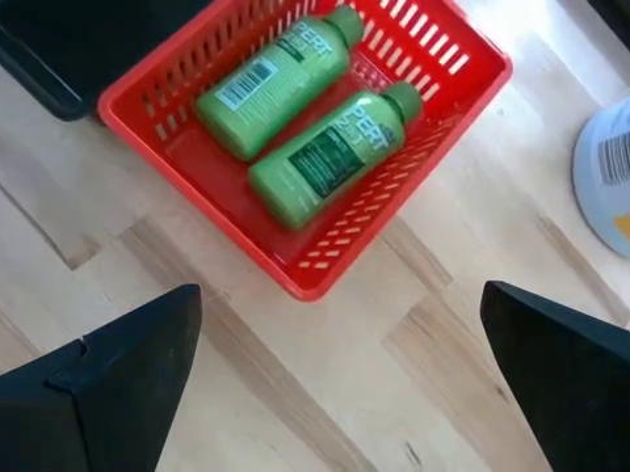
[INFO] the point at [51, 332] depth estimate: 0.193 metres.
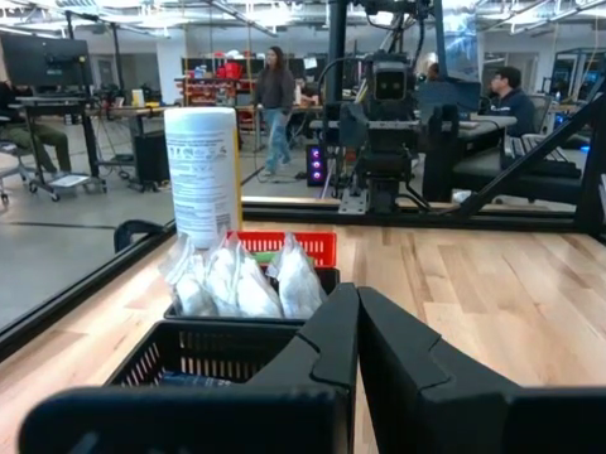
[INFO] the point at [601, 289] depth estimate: 0.418 metres.
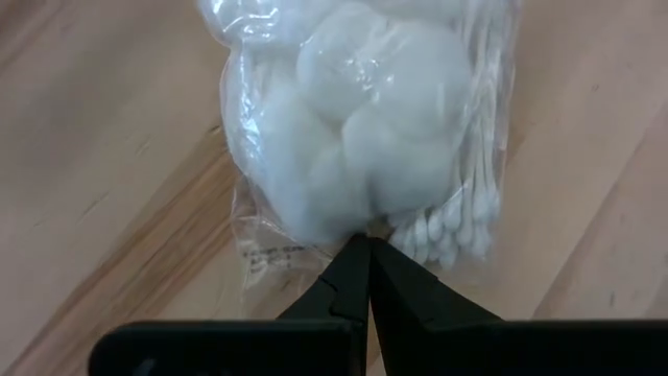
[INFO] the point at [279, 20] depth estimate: 0.088 metres.
